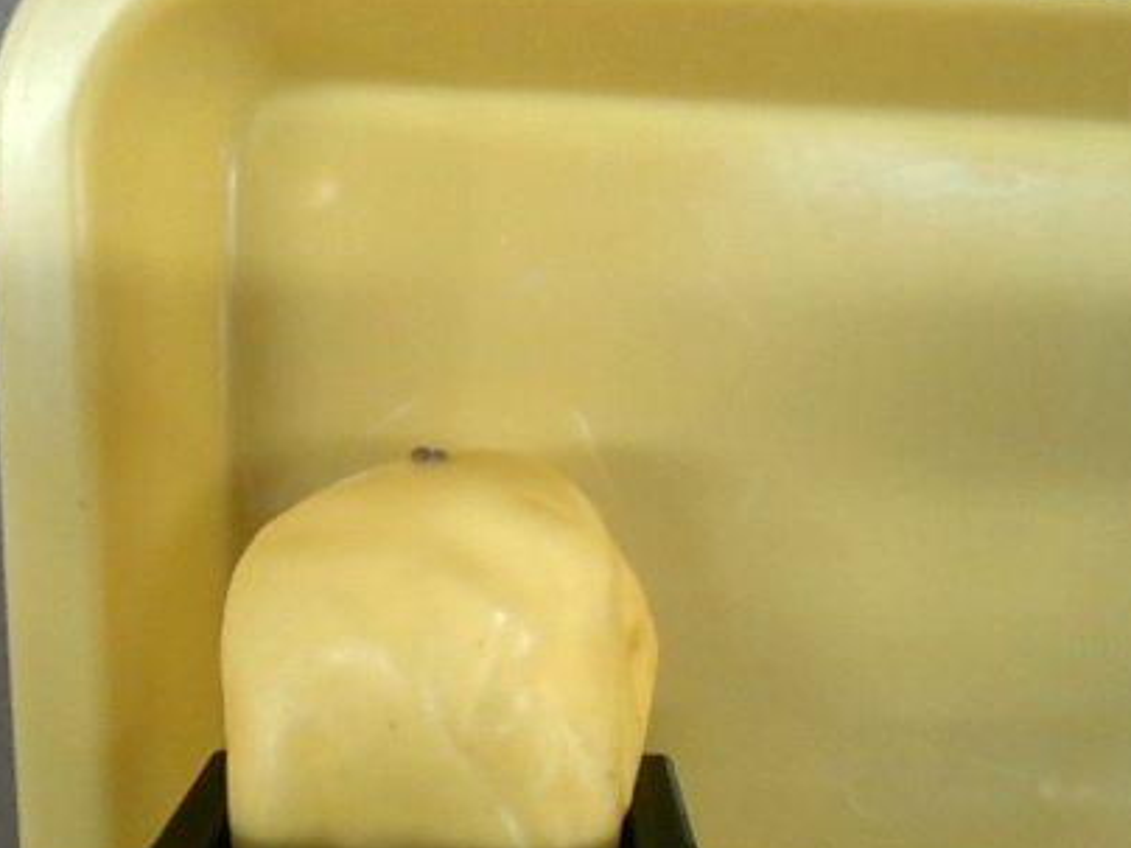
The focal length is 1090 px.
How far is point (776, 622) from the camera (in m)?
0.18
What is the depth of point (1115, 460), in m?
0.17
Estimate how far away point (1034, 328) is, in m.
0.17
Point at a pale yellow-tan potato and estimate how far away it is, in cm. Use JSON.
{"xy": [440, 659], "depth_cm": 13.2}
